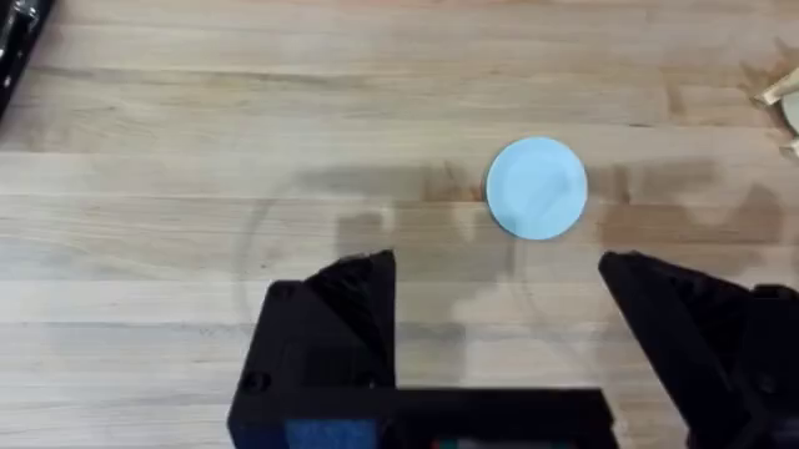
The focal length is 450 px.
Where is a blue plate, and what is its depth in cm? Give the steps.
Position in the image: (537, 181)
Opposite edges: (486, 188), (587, 188)
Size in the image = 587 - 486 = 101 px
Actual size ≈ 11.5 cm
Depth = focal length × actual size / size in the image = 450 × 11.5 / 101 = 51.2 cm
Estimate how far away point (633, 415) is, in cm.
53.2
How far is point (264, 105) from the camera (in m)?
0.499
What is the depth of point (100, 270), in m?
0.494
